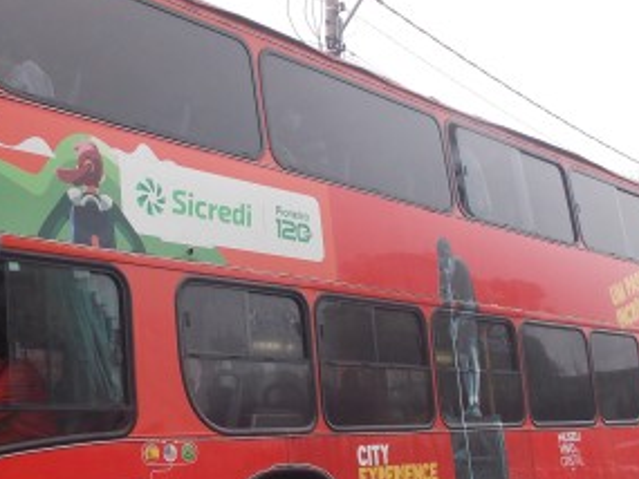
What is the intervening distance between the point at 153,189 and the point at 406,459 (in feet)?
9.59

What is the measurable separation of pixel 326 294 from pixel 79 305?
2.16 meters

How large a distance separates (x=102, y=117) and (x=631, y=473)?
23.2 feet

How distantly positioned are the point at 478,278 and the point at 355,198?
172cm

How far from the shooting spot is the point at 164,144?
5.95 m

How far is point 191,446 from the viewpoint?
5496 mm

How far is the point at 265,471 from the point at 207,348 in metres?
0.89

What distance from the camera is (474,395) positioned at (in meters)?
8.01

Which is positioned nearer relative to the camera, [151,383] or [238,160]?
[151,383]

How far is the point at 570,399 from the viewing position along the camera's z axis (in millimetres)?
9326

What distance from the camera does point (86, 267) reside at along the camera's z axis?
205 inches

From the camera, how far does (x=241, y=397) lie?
594 cm

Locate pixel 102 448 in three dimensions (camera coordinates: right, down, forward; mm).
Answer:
(-1185, 1141, 4979)

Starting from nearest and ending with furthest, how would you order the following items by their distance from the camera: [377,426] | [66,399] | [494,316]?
[66,399] → [377,426] → [494,316]

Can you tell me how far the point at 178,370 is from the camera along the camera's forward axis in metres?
5.56

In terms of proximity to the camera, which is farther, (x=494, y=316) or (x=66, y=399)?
(x=494, y=316)

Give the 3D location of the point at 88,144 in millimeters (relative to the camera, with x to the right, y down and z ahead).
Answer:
(-1341, -549, 5456)

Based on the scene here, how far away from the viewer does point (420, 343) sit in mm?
7579

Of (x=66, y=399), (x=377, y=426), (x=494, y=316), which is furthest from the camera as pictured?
(x=494, y=316)

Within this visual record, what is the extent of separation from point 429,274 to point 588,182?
377 cm

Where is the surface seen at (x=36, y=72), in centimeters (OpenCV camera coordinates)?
(-161, -94, 537)

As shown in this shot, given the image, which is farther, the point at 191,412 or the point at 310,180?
the point at 310,180

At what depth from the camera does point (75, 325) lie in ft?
16.6
